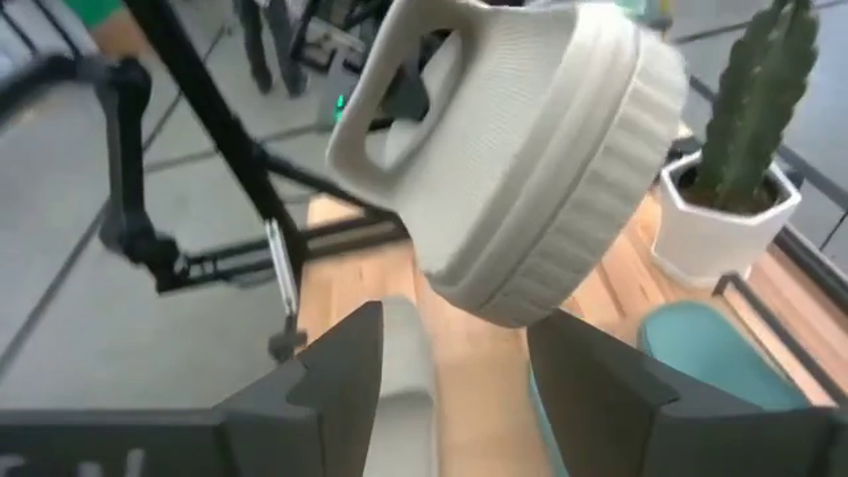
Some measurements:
Measured at the fingertips, my distance to the light grey slide @ (402, 451) is 30 centimeters.
